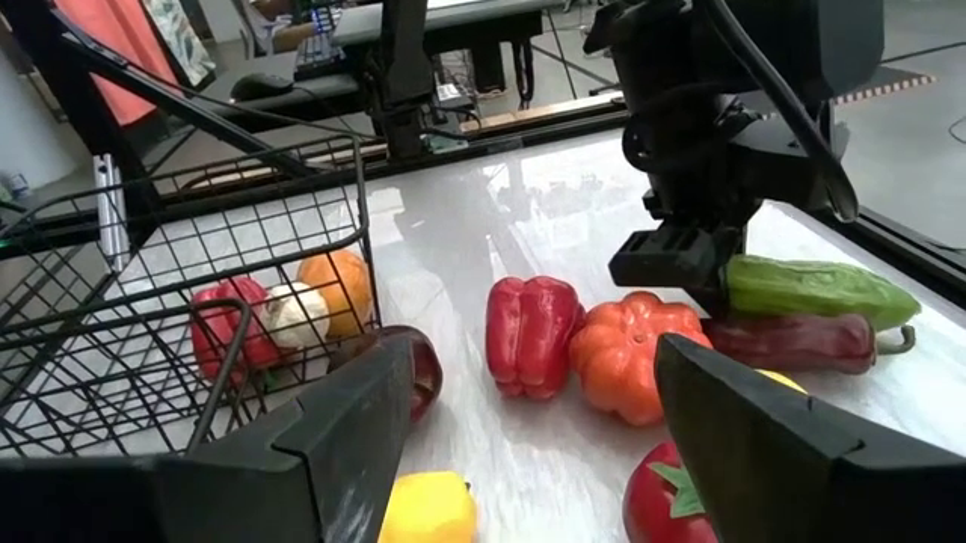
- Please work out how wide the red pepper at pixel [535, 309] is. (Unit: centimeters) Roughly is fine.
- Roughly 5 centimeters.
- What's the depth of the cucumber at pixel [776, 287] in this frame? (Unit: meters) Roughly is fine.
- Roughly 0.31 meters.
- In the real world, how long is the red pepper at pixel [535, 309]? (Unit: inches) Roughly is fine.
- Roughly 3 inches.
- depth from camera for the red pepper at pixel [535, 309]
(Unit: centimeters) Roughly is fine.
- Roughly 32 centimeters.
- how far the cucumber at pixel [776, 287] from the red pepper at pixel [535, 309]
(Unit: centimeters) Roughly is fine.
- Roughly 16 centimeters.
